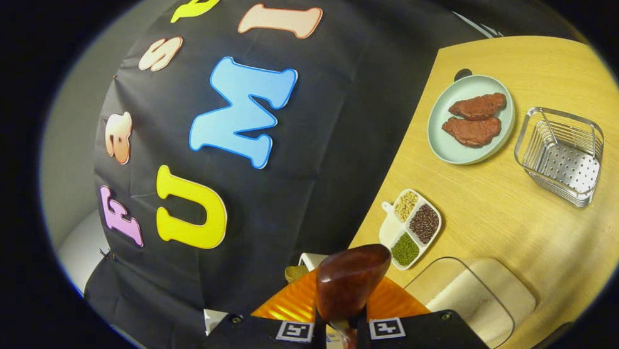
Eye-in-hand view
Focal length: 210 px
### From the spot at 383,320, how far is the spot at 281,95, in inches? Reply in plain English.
distance from the spot at 383,320 to the spot at 281,95 is roughly 24.9in

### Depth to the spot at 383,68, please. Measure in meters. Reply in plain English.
Relative to the camera, the spot at 383,68 sits at a depth of 0.522m.

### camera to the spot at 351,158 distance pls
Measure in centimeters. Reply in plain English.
The camera sees the spot at 351,158 at a depth of 62.2cm.

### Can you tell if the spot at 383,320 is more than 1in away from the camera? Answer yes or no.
yes

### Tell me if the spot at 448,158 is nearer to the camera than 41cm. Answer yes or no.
yes

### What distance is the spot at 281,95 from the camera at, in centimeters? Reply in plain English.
The camera is separated from the spot at 281,95 by 57.9cm.

